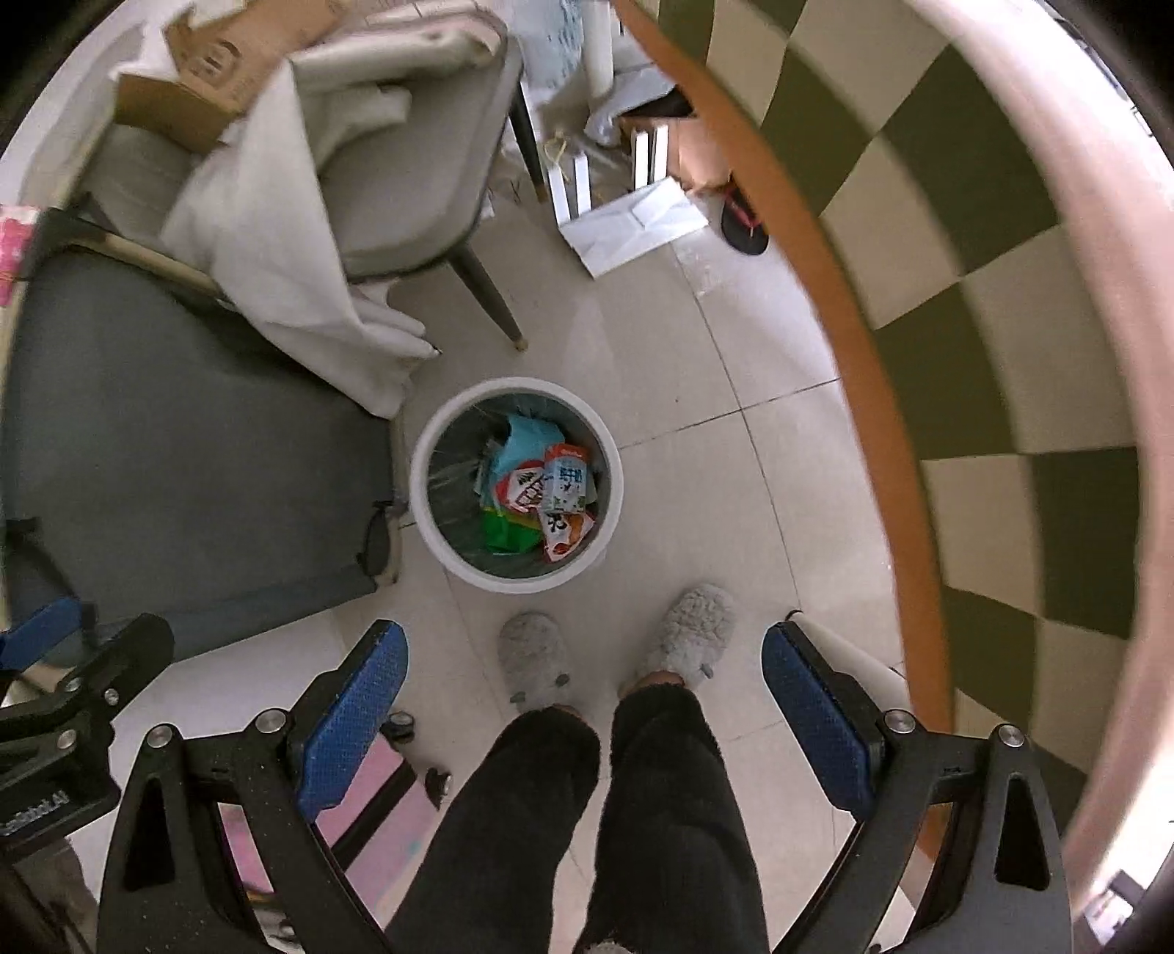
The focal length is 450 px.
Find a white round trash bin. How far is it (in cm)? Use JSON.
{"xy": [450, 448], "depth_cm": 55.3}
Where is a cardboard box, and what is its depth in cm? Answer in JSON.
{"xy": [698, 164], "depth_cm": 65.8}
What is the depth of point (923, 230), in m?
0.122
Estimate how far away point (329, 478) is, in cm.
59.4
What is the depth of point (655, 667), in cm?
70.8
